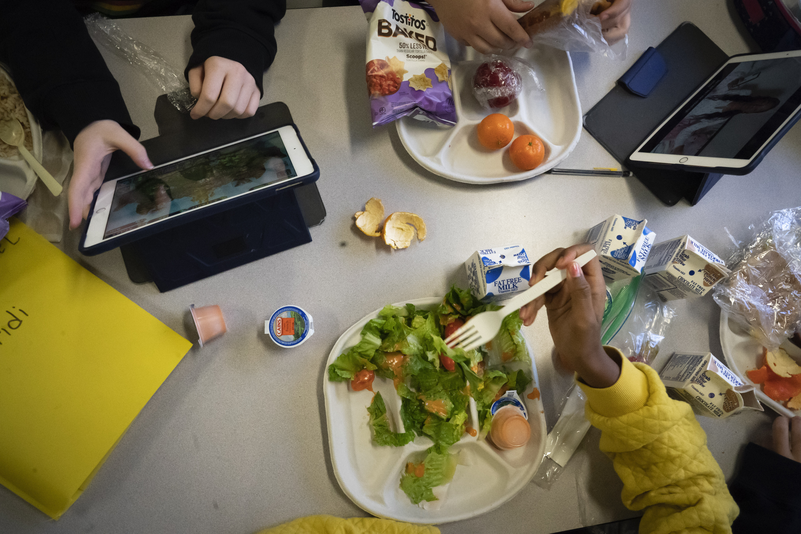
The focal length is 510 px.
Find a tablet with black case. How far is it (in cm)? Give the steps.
Position in the image: (196, 187)
Opposite edges: (86, 226), (307, 149)
Size in pixels = √((307 − 86)² + (226 − 149)²) = 234 px
Actual size ≈ 21.3 cm
Distance from the camera = focal length × actual size ÷ size in pixels = 510 × 21.3 ÷ 234 = 46.4 cm
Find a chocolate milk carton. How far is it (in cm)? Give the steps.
Position in the image: (707, 385)
Opposite edges: (665, 365), (762, 411)
Size in pixels = √((762 − 665)² + (411 − 365)²) = 107 px
Actual size ≈ 10.8 cm
Distance from the camera = focal length × actual size ÷ size in pixels = 510 × 10.8 ÷ 107 = 51.5 cm
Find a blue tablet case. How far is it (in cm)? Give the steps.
Position in the image: (217, 227)
Opposite edges: (140, 282), (292, 122)
Size in pixels = √((292 − 140)² + (282 − 122)²) = 221 px
Actual size ≈ 22.5 cm
Distance from the camera = focal length × actual size ÷ size in pixels = 510 × 22.5 ÷ 221 = 51.9 cm
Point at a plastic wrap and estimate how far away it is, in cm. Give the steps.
Position in the image: (142, 60)
Opposite edges: (86, 16), (194, 103)
Size in pixels = √((194 − 86)² + (103 − 16)²) = 139 px
Actual size ≈ 15.3 cm
Distance from the camera = focal length × actual size ÷ size in pixels = 510 × 15.3 ÷ 139 = 56.1 cm
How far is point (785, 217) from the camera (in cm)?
60.2
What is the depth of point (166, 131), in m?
0.55
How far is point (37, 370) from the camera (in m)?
0.49
